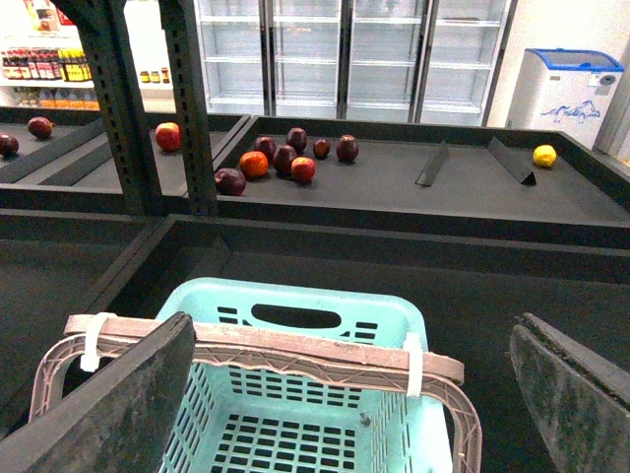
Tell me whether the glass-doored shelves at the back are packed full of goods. No, they look empty
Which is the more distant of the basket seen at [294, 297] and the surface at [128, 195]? From the camera's viewpoint, the farther of the basket seen at [294, 297] and the surface at [128, 195] is the surface at [128, 195].
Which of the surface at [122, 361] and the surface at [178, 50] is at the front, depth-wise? Of the two, the surface at [122, 361] and the surface at [178, 50], the one nearest the camera is the surface at [122, 361].
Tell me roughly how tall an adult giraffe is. An adult giraffe is usually about 4.5 to 5.5 metres tall.
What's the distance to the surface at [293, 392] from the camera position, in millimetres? The depth of the surface at [293, 392] is 533 millimetres.
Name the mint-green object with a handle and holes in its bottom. A shopping basket
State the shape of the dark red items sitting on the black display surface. Round
